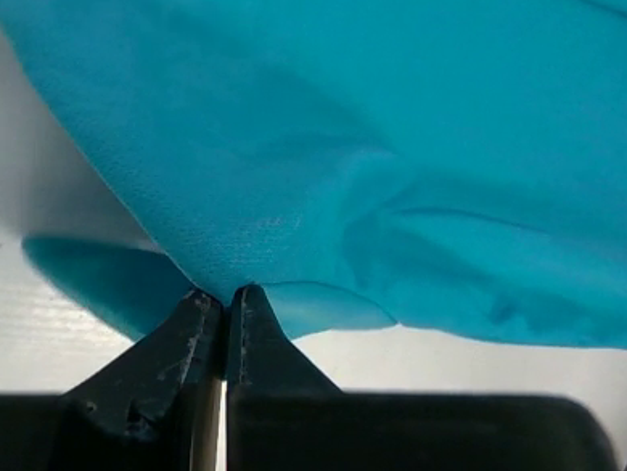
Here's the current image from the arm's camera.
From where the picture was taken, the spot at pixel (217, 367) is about 11cm away.
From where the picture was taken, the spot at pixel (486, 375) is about 49cm away.
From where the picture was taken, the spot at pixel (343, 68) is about 29cm away.
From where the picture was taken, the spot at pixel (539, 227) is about 40cm away.
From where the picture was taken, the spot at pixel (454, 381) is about 47cm away.
